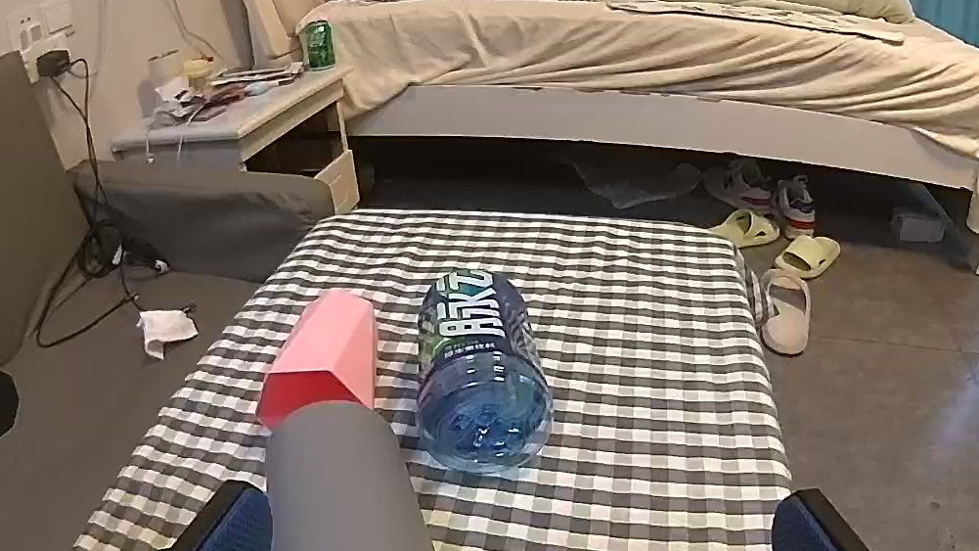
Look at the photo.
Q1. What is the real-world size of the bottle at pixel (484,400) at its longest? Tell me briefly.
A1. Probably 4.6 inches.

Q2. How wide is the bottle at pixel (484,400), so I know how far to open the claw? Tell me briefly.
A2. 2.4 inches

